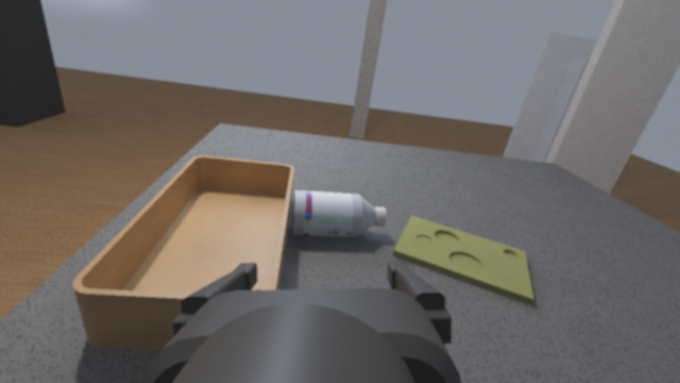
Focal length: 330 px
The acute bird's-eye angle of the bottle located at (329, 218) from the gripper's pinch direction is 8 degrees.
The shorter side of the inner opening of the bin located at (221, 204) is 15.9 centimetres.
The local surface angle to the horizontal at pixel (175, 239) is 0 degrees.
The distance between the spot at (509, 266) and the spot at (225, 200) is 46.1 centimetres.
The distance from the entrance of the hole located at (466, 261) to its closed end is 0.5 centimetres.
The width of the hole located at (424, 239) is 2.6 centimetres.
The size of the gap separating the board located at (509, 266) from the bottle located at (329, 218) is 3.2 centimetres.
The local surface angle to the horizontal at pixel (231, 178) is 90 degrees.
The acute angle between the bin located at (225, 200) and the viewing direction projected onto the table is 8 degrees.
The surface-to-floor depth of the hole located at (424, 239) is 0.3 centimetres.
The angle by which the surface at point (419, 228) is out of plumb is 90 degrees.
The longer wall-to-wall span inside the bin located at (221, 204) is 32.1 centimetres.
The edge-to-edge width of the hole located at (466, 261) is 5.0 centimetres.
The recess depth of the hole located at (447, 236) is 0.7 centimetres.
